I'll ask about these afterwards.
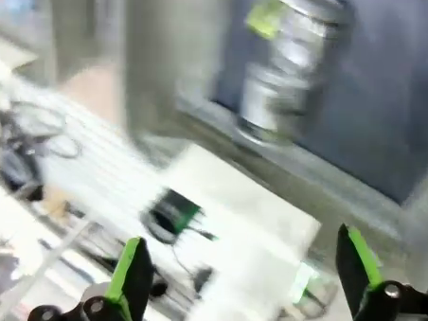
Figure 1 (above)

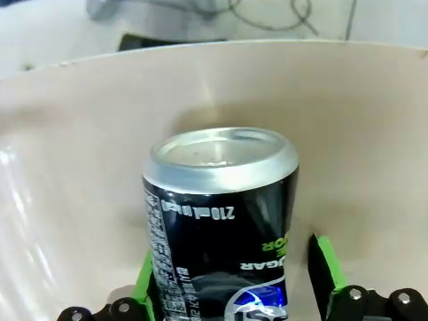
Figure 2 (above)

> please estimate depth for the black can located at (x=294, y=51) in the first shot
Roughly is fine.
Looking through the camera, the black can located at (x=294, y=51) in the first shot is about 21 cm away.
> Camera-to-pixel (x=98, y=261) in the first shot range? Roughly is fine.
Pixel (x=98, y=261) in the first shot sits 88 cm from the camera.
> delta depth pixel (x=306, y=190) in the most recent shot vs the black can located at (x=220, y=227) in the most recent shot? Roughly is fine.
The difference in camera distance, pixel (x=306, y=190) in the most recent shot minus the black can located at (x=220, y=227) in the most recent shot, is 4 cm.
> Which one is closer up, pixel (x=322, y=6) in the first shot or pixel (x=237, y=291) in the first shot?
Looking at pixel (x=322, y=6) in the first shot and pixel (x=237, y=291) in the first shot, the camera sits closer to pixel (x=322, y=6) in the first shot.
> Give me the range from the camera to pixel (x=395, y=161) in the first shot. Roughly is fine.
The z-distance from the camera to pixel (x=395, y=161) in the first shot is 26 cm.
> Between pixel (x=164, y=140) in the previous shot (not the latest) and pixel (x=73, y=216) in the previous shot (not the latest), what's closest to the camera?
Pixel (x=164, y=140) in the previous shot (not the latest) and pixel (x=73, y=216) in the previous shot (not the latest) differ in depth, and the closer of them is pixel (x=164, y=140) in the previous shot (not the latest).
